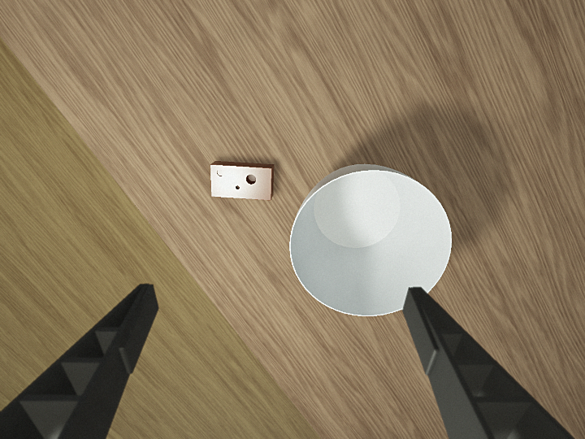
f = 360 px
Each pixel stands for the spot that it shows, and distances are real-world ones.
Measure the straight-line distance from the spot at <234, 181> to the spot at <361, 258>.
0.213 m
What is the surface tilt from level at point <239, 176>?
0 deg
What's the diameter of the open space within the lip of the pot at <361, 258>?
0.172 m
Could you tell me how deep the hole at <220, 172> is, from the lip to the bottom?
0.004 m
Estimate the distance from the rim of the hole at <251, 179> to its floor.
0.017 m
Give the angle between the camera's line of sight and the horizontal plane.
69 deg
